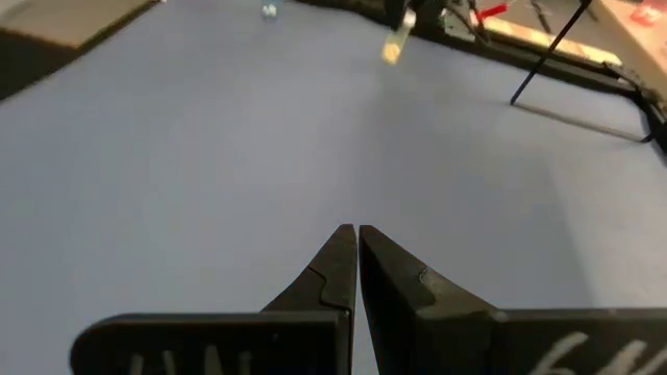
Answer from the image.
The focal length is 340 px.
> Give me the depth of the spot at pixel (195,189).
approximately 28.0 cm
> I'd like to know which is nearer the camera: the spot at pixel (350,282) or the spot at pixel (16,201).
the spot at pixel (350,282)
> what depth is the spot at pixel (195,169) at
approximately 29.4 cm
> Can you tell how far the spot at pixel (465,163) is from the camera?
approximately 36.9 cm
